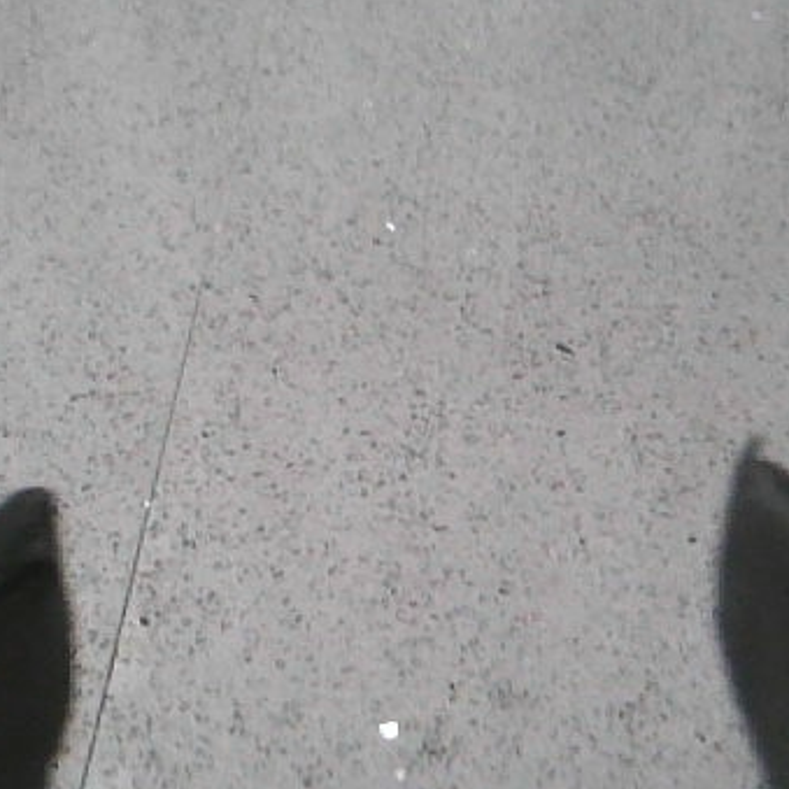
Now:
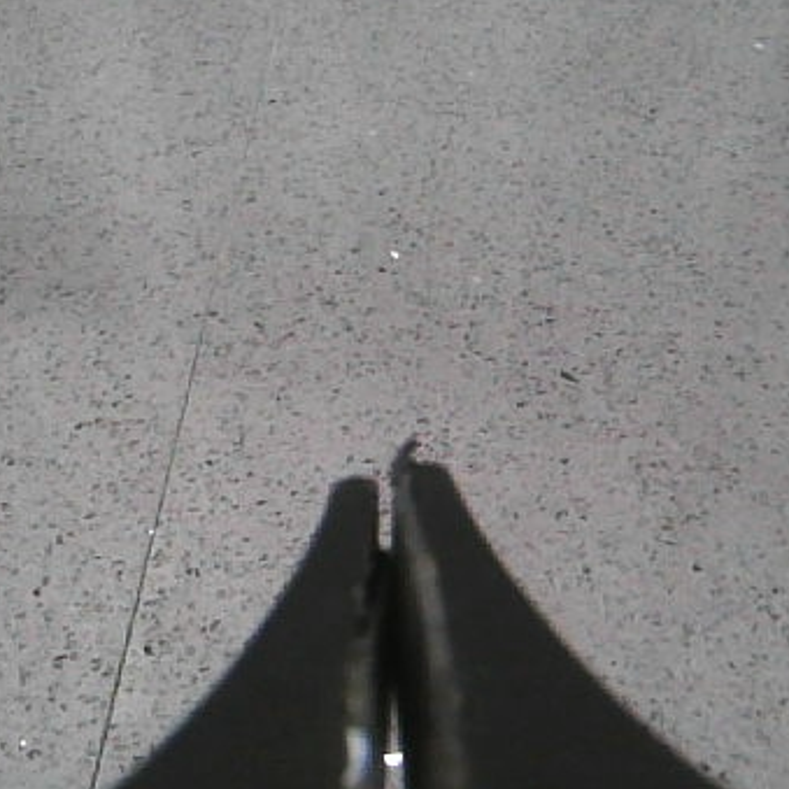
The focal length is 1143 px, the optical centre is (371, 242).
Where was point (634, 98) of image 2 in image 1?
[630, 69]
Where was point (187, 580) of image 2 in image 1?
[183, 552]
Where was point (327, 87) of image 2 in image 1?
[322, 57]
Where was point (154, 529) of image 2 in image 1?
[150, 501]
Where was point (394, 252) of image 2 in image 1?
[390, 224]
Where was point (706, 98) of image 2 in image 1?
[703, 69]
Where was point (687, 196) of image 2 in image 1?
[684, 168]
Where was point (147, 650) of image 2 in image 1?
[143, 621]
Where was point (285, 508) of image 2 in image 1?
[281, 480]
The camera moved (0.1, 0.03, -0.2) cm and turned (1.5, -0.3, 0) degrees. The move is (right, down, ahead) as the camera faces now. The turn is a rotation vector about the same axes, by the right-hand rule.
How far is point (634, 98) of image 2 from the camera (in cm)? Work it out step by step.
In image 1: (630, 69)
Lens distortion: small
Without the rotation = (630, 69) rotated by (-1.5, 0.3, 0) degrees = (635, 99)
Parallax in x = 635 − 634 = 1 px, too small to triangulate
Depth by eye ≈ 48.2 cm
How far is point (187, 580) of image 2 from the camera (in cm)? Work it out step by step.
In image 1: (183, 552)
Lens distortion: small
Without the rotation = (183, 552) rotated by (-1.5, 0.3, 0) degrees = (188, 584)
Parallax in y = 584 − 580 = 4 px, too small to triangulate
Depth by eye ≈ 32.1 cm
